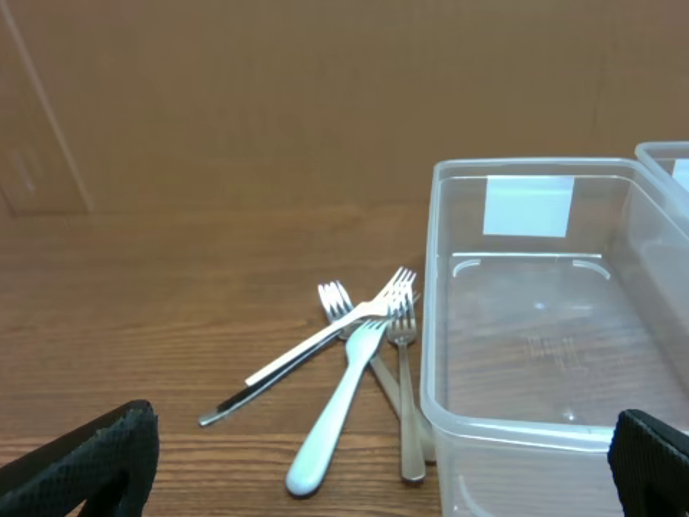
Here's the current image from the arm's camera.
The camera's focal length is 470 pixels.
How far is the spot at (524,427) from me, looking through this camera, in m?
0.174 meters.
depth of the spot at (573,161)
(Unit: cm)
41.0 centimeters.
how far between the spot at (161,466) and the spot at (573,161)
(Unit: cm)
40.5 centimeters.
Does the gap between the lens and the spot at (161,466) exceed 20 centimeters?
Yep.
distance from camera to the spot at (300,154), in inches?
23.5 inches.
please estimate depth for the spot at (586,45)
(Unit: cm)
49.2 centimeters.
